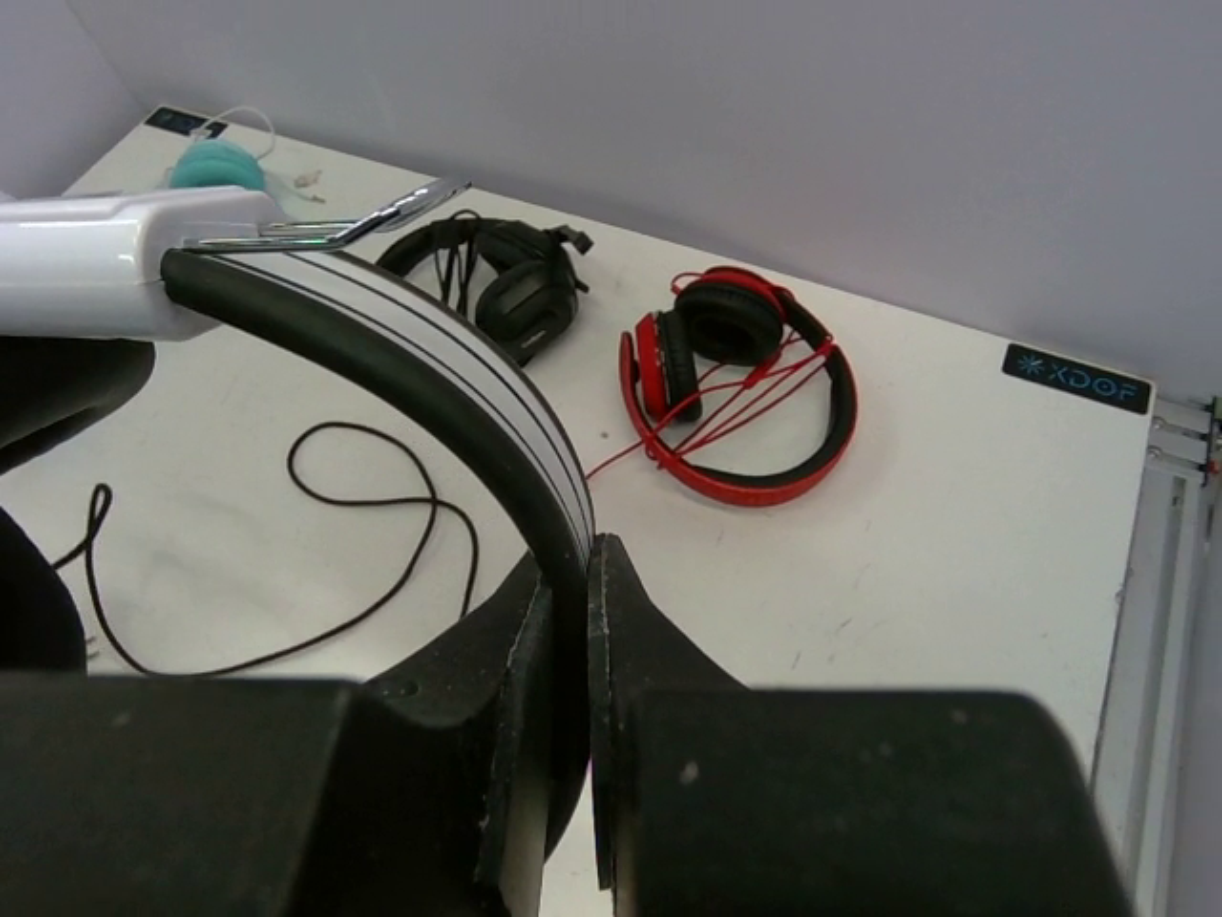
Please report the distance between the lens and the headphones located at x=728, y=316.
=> 56.5cm
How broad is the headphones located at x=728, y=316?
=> 16.9cm
